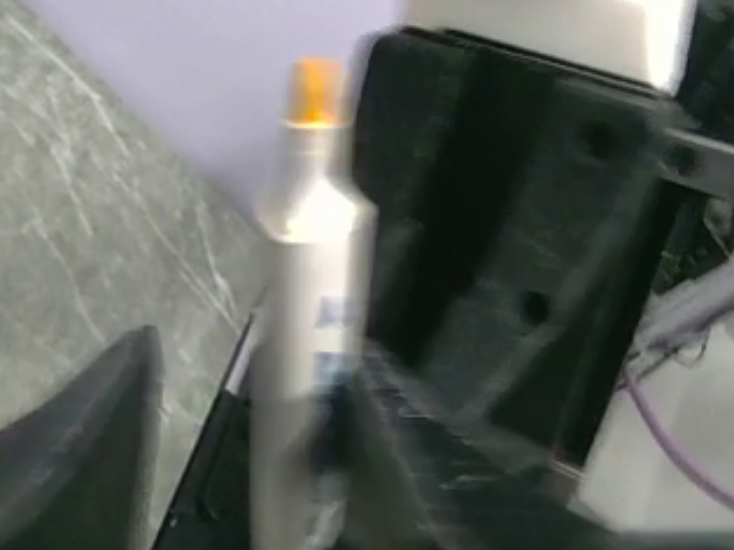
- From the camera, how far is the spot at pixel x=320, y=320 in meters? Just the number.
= 0.110
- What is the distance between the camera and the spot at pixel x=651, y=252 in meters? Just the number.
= 0.186
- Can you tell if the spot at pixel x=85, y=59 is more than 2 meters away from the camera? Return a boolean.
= false
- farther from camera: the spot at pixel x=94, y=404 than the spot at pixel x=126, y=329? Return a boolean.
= false
